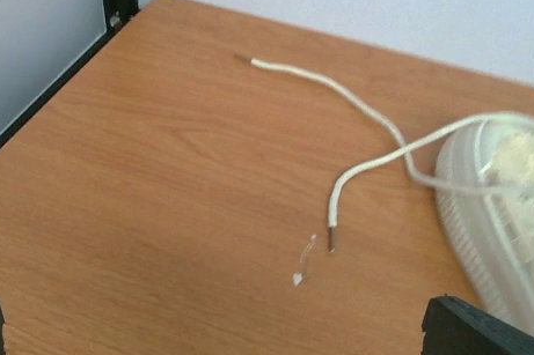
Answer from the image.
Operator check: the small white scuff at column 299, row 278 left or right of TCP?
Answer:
For the small white scuff at column 299, row 278, it's right.
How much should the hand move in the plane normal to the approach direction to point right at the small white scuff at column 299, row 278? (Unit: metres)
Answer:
Move the gripper 0.05 m right and 0.10 m down.
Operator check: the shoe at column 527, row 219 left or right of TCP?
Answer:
For the shoe at column 527, row 219, it's right.
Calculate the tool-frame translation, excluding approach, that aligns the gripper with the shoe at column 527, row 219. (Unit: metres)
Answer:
To center the shoe at column 527, row 219 on the tool axis, the gripper moves 0.17 m right and 0.06 m down.
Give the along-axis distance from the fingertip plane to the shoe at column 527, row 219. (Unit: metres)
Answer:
Around 0.14 m forward.
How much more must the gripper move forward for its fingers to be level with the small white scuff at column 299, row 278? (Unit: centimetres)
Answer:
I'd say 14 cm.
